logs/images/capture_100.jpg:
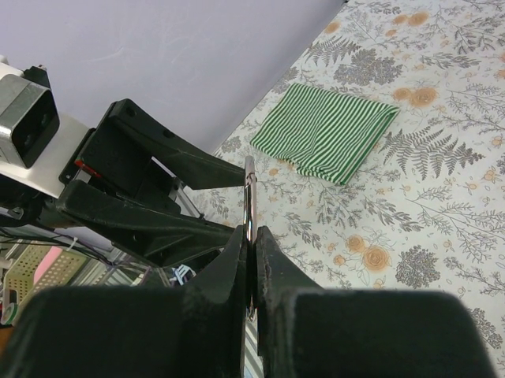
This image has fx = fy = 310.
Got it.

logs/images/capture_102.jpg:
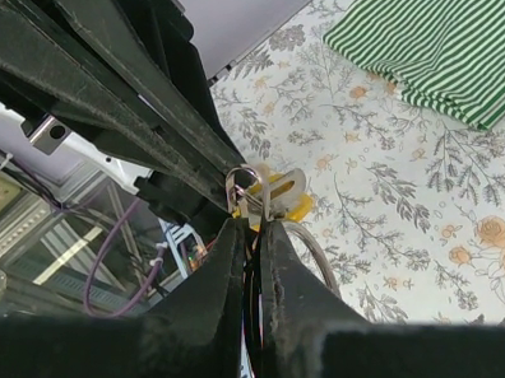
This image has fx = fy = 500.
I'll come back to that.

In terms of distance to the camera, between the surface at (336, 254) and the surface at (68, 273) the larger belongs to the surface at (68, 273).
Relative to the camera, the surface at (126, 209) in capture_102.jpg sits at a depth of 31 inches.
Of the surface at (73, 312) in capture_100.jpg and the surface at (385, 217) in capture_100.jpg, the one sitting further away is the surface at (385, 217) in capture_100.jpg.
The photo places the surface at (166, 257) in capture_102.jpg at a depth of 26 inches.
